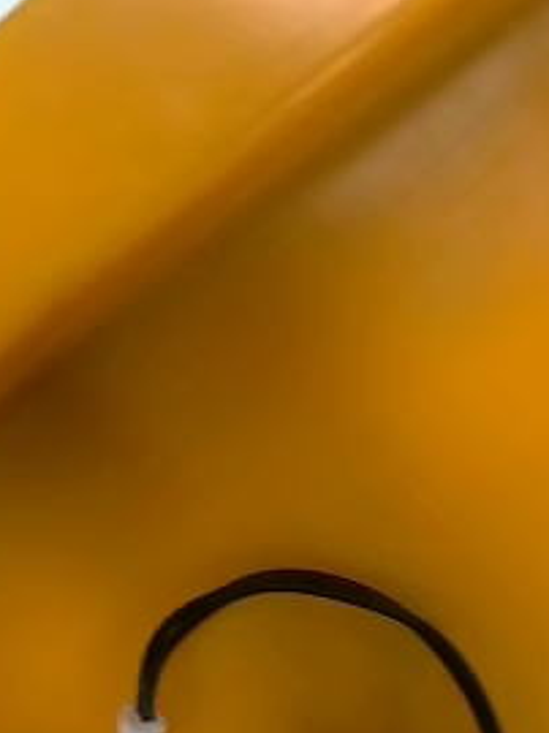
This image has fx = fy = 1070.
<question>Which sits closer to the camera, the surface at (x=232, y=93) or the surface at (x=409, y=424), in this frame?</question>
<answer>the surface at (x=232, y=93)</answer>
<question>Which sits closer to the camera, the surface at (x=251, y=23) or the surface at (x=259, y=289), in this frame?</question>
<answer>the surface at (x=251, y=23)</answer>
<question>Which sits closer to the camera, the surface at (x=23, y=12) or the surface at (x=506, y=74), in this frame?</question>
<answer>the surface at (x=23, y=12)</answer>
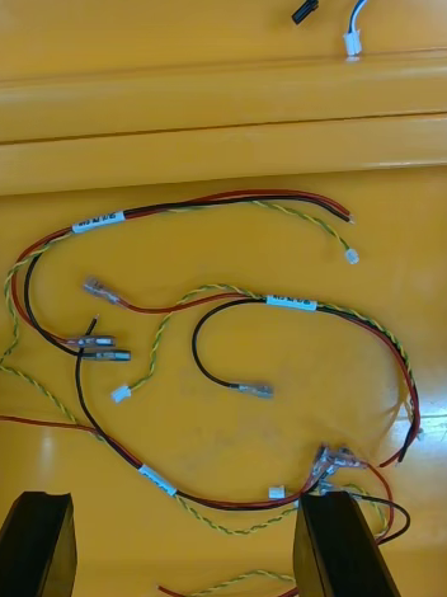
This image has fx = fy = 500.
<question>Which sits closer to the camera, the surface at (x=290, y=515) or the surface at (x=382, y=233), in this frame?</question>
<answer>the surface at (x=382, y=233)</answer>
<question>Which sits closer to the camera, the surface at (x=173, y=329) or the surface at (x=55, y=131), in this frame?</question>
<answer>the surface at (x=55, y=131)</answer>
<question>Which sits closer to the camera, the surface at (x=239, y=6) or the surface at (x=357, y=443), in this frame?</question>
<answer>the surface at (x=239, y=6)</answer>
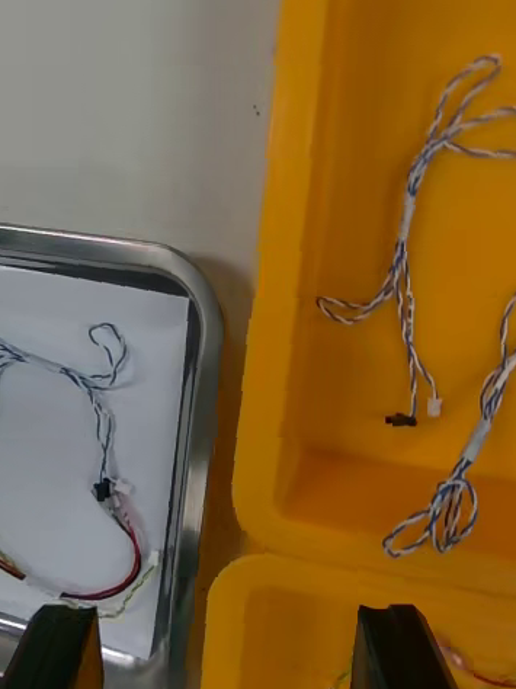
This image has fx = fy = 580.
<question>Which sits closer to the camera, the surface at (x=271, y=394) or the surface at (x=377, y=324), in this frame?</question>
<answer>the surface at (x=271, y=394)</answer>
